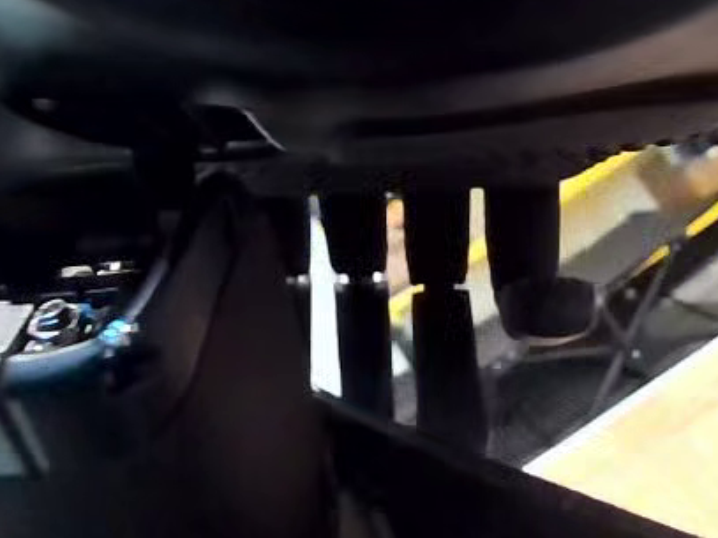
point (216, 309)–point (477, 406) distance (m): 0.082
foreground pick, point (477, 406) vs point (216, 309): point (216, 309)
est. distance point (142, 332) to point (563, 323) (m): 0.107
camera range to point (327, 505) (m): 0.079
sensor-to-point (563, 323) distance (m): 0.131
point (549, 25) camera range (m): 0.053
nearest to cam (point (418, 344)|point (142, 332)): point (142, 332)
